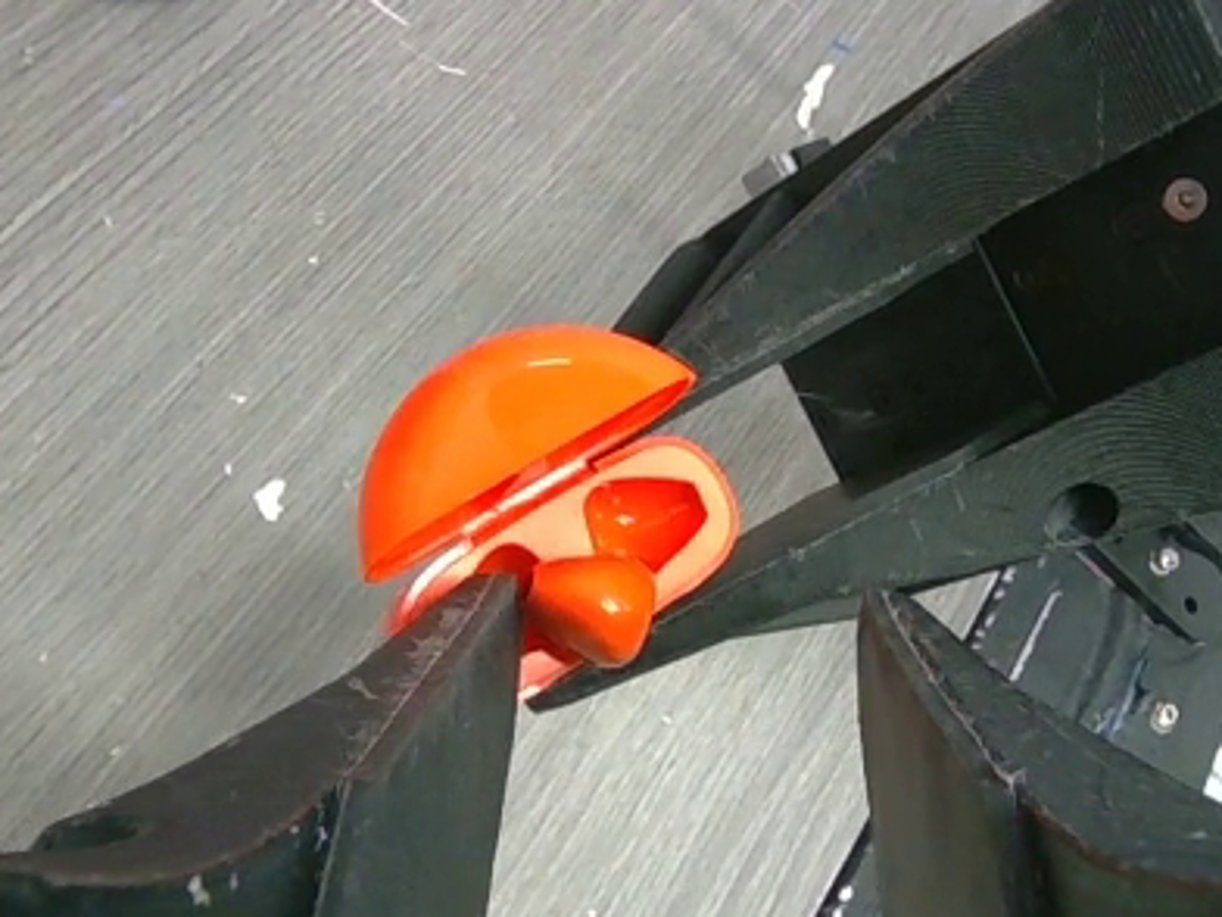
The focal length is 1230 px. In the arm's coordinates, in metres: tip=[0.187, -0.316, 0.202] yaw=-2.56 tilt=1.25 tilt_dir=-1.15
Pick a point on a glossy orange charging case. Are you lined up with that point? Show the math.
Glossy orange charging case: at (509, 463)
Where the gripper would land if lowered straight down: (659, 615)
Error right in the image ≈ -0.024 m
Error up in the image ≈ 0.013 m
Image right, in the arm's axes = (cos(yaw), sin(yaw)) = (cos(-2.56), sin(-2.56)) = (-0.836, -0.549)
Image up, in the arm's axes = (-sin(yaw), cos(yaw)) = (0.549, -0.836)
Move = error right * image right + error up * image up = -0.024 * (-0.836, -0.549) + 0.013 * (0.549, -0.836) = (0.027, 0.002) m
New position = tip + move = (0.187, -0.316) + (0.027, 0.002) = (0.214, -0.314) m
Distance to move = sqrt(0.027^2 + 0.002^2) = 0.027 m
Lined up (within 0.02 m)? 0.027 >= 0.02, so no
